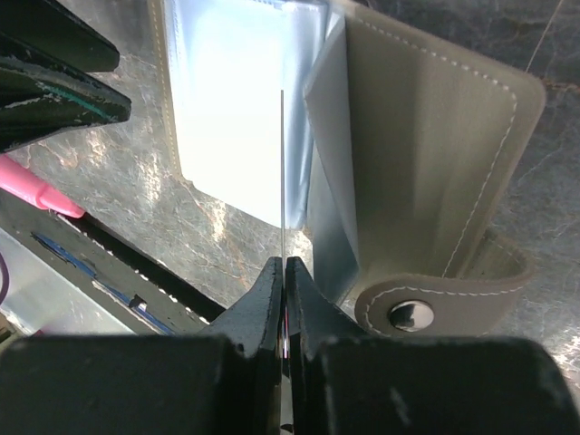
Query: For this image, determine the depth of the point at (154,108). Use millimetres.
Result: Roughly 205 mm from the viewpoint.
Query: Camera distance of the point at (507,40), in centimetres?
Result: The depth is 10.7 cm.
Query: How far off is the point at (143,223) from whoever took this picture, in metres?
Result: I'd estimate 0.280 m.
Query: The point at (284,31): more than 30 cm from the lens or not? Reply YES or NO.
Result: NO
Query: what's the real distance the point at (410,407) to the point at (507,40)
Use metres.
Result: It's about 0.112 m.
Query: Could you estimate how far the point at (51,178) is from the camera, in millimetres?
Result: That's 327 mm.
